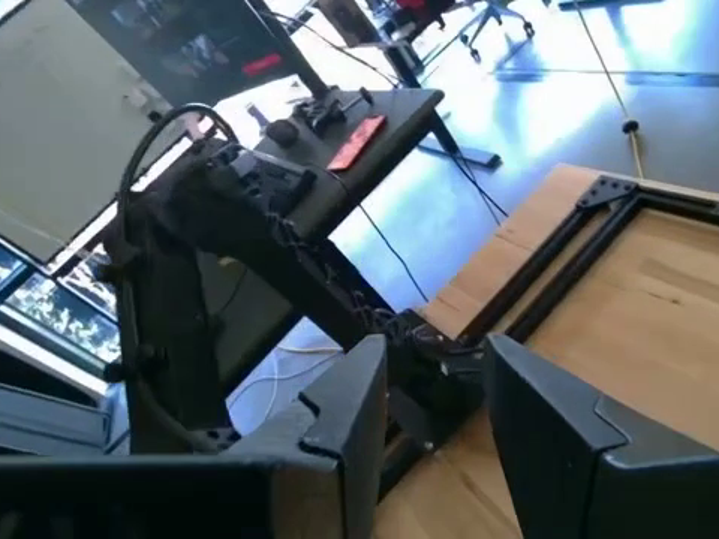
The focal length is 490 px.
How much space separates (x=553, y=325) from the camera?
0.591m

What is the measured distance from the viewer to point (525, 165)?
2.417m

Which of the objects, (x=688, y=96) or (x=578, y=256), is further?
(x=688, y=96)

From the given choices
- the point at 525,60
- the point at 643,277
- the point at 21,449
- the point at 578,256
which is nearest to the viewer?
the point at 643,277

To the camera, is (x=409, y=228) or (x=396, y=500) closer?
(x=396, y=500)

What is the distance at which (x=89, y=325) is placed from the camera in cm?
327.0

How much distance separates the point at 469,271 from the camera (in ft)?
2.439

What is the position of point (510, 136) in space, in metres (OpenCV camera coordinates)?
(0.847, -0.743, 2.664)

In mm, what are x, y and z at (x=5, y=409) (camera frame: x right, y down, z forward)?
(-1815, 721, 2606)

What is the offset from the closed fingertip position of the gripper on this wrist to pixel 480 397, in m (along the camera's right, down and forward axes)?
(0.128, 0.136, 0.470)

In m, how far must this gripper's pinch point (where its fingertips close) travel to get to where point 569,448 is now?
0.046

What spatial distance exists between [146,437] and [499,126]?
286.5 centimetres

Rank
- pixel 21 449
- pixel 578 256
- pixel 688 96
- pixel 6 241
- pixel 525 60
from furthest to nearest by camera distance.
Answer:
pixel 525 60 > pixel 6 241 > pixel 21 449 > pixel 688 96 > pixel 578 256

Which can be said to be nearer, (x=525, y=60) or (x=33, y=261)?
(x=33, y=261)

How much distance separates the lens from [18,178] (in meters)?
2.722

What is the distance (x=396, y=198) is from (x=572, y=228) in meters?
2.342

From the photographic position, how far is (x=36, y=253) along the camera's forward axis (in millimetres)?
2810

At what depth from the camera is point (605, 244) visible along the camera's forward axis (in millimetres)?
614

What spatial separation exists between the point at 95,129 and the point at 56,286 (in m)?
1.037

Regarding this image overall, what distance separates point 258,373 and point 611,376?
6.947ft

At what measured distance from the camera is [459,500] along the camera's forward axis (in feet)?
1.707

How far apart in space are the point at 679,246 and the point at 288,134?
88.3 cm

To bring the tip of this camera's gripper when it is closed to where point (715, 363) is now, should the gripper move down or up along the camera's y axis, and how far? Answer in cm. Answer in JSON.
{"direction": "down", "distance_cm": 7.3}

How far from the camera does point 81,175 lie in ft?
9.349

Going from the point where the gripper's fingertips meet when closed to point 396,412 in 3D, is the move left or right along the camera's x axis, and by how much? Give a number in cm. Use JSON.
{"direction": "right", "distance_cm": 2.9}

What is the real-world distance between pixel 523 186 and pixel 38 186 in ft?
8.518

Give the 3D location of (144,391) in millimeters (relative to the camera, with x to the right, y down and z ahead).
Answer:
(-116, 66, 270)
